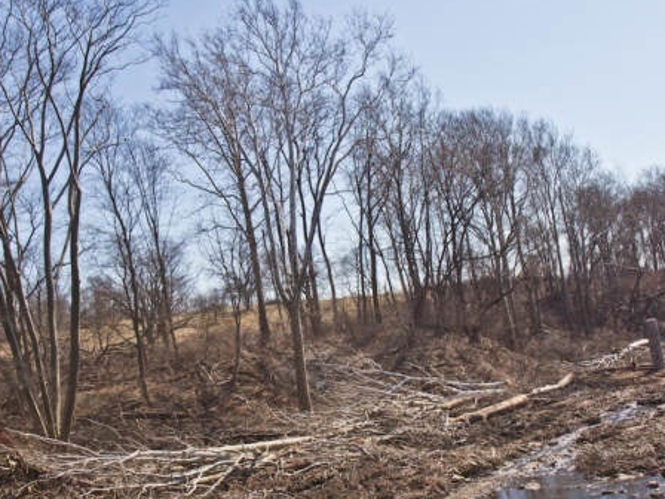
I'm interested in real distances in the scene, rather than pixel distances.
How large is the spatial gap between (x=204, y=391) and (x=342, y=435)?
31.9 feet

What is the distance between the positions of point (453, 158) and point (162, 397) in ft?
53.4

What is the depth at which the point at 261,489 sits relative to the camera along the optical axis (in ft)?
36.4

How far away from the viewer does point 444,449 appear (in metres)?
13.7

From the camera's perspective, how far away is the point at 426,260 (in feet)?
105

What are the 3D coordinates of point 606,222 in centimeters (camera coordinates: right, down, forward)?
(1837, -183, 4414)

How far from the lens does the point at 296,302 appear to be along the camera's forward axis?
17389mm

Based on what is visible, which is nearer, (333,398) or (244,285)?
(333,398)

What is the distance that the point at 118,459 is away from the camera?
34.3 ft

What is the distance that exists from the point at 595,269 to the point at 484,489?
39.0 meters

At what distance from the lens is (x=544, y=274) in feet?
155

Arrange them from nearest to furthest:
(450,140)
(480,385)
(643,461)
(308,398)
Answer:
(643,461), (308,398), (480,385), (450,140)

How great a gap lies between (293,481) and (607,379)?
44.2 ft

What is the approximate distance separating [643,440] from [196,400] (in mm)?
13946

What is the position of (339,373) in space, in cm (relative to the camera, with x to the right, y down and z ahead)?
(21, 361, 1928)

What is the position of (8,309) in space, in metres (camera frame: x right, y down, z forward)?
(-6.70, 1.26, 14.11)

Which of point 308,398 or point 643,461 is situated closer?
point 643,461

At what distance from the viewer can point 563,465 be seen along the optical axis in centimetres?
1190

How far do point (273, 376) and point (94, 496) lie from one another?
1210 centimetres

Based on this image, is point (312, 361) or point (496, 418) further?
point (312, 361)

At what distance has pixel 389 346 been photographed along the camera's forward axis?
971 inches

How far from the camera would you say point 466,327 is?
28075 mm

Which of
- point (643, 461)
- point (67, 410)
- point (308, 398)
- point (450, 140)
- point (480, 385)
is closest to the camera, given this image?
point (643, 461)
